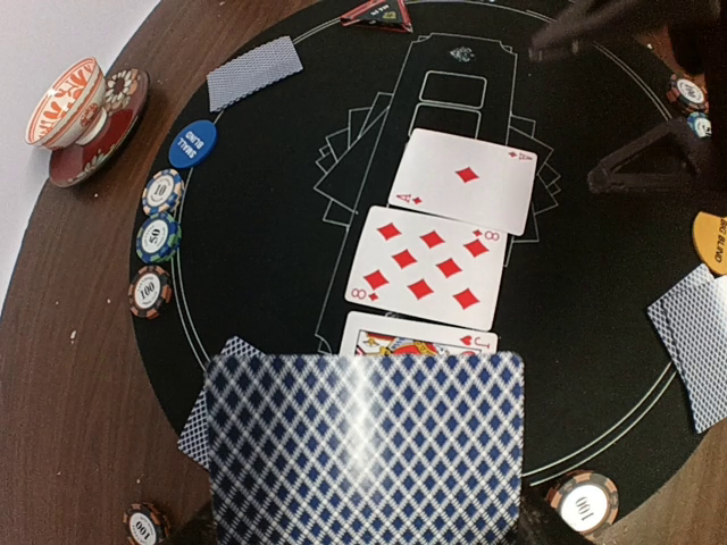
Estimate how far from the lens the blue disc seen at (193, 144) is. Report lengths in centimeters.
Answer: 27.9 cm
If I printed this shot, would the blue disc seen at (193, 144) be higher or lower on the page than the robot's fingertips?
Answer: higher
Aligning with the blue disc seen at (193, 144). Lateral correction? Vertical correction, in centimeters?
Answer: 15.3 cm left, 7.7 cm up
